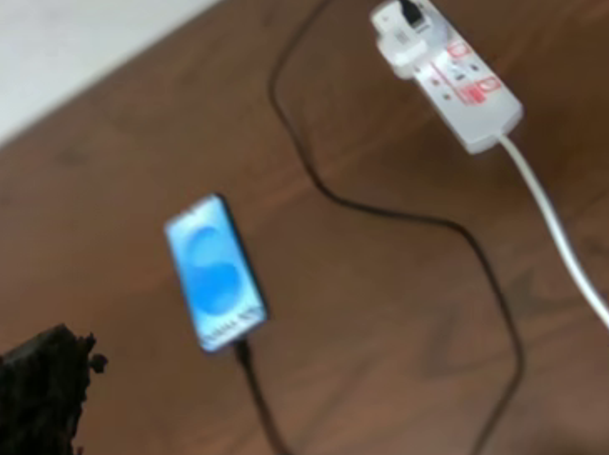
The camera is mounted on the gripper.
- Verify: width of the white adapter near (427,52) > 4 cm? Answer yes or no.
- yes
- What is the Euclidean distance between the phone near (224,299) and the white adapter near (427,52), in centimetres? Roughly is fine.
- 32 cm
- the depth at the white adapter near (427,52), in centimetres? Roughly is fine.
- 54 cm
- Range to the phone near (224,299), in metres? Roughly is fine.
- 0.54 m
